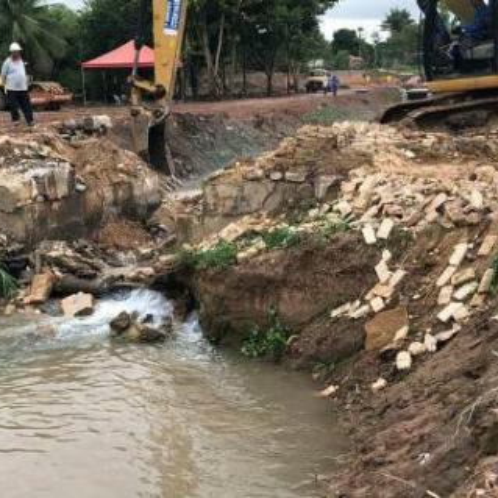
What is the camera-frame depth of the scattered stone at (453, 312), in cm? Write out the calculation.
Edges: (438, 319), (464, 304)
Physical size across the line of sight ≈ 25.3 cm
Size in pixels = √((464 - 438)² + (319 - 304)²) = 30 px
Focal length ≈ 900 px
Depth = focal length × physical size / size in pixels = 900 × 25.3 / 30 = 759.0 cm
